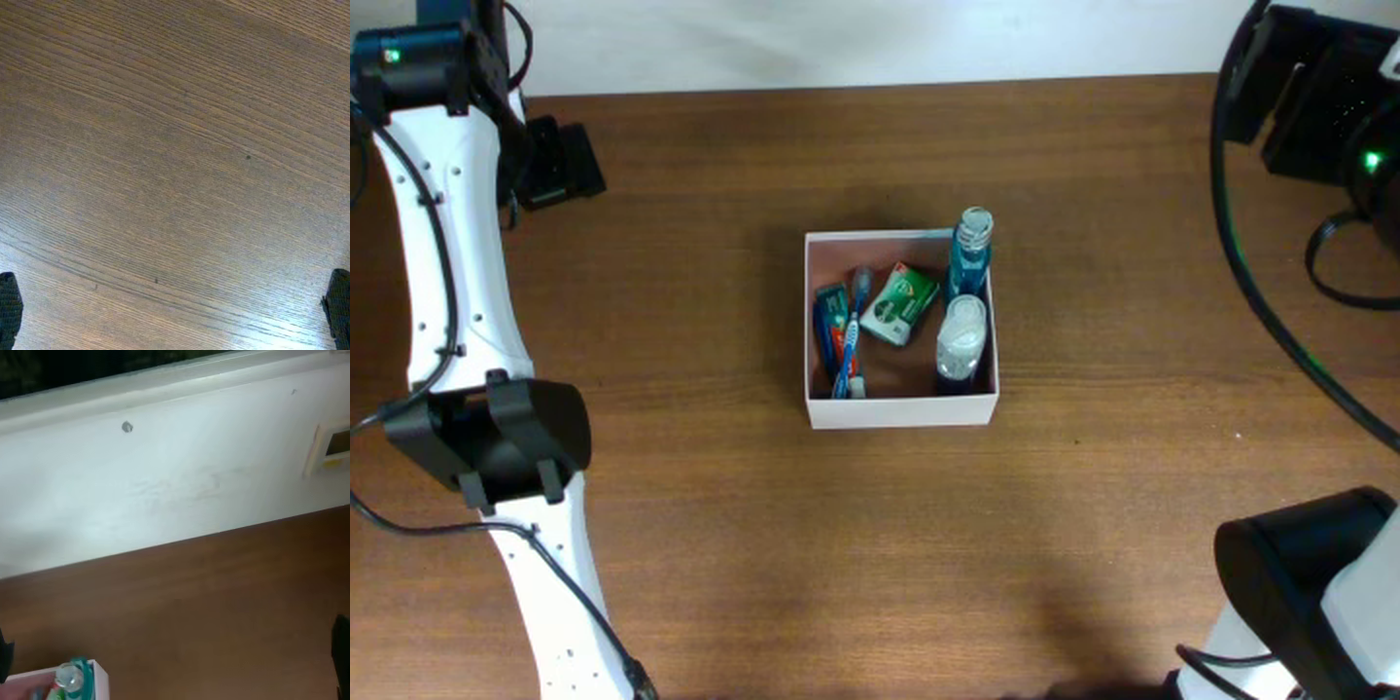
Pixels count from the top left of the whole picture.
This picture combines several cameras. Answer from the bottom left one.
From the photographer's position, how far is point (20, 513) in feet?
1.97

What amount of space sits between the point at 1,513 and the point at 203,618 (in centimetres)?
45.1

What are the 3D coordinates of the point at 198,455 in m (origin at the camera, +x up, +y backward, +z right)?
(0.129, -0.589, 0.043)

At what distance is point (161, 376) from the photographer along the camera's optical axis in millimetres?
488

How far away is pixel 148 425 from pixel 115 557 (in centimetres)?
35.3

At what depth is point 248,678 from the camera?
56.8 cm

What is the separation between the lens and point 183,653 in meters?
0.60

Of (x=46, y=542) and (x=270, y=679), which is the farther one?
(x=46, y=542)

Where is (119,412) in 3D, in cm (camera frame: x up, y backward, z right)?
(17.6, -48.9, -8.6)

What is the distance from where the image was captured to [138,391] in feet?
1.54

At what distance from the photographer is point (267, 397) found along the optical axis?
526 mm

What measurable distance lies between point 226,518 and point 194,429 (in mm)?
267

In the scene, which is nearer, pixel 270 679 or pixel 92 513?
pixel 270 679

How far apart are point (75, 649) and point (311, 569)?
525 millimetres

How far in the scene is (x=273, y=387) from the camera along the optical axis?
1.690ft

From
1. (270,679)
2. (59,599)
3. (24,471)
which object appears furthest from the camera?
(59,599)

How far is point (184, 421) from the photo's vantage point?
1.728ft
